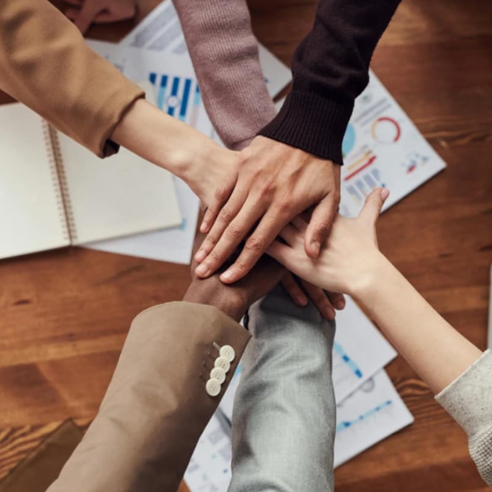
(1) From this vantage point, how far off is the white paper sheet at pixel (346, 356)?
A: 123cm
B: 251cm
Solution: A
(2) From this vantage point, how far off is the spiral notebook at pixel (41, 187)?
A: 124cm
B: 56cm
Solution: A
(3) From this vantage point, how far off is the spot at pixel (62, 70)?
A: 108cm
B: 199cm
C: 58cm
Solution: A
